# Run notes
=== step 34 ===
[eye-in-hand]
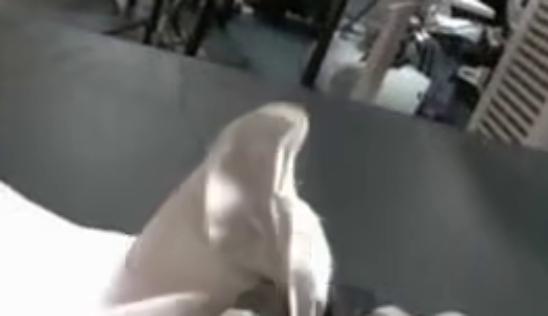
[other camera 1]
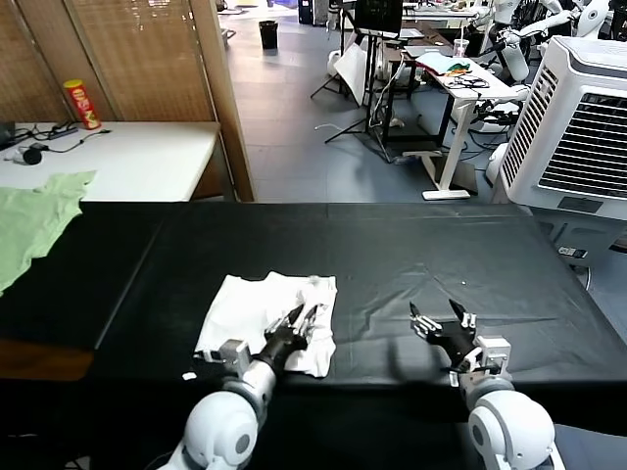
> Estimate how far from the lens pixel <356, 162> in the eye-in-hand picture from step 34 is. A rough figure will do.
~0.59 m.
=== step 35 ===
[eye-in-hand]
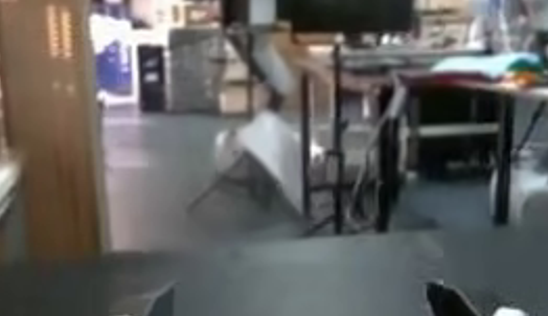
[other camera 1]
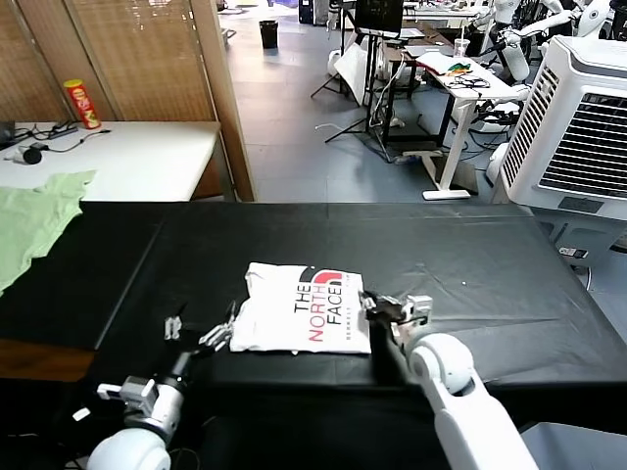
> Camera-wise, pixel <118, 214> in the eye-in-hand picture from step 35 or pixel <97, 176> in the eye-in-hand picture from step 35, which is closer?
Pixel <97, 176> in the eye-in-hand picture from step 35.
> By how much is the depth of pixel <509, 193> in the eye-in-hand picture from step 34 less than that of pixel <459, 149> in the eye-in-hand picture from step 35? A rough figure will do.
3.56 m.
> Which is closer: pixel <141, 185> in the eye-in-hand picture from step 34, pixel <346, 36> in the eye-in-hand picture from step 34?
Pixel <141, 185> in the eye-in-hand picture from step 34.
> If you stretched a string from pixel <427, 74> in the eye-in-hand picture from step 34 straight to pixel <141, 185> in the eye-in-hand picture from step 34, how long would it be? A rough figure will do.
~3.09 m.
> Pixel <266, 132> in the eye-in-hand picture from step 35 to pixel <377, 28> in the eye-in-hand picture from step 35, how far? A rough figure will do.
~1.30 m.
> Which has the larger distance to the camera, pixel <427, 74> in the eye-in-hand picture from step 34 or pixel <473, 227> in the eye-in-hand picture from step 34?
Pixel <427, 74> in the eye-in-hand picture from step 34.
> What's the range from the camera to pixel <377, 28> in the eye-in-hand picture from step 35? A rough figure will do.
~2.32 m.
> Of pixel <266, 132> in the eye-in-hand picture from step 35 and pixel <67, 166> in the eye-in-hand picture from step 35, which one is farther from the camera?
Pixel <266, 132> in the eye-in-hand picture from step 35.
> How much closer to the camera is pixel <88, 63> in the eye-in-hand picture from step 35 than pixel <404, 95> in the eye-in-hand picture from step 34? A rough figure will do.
1.96 m.
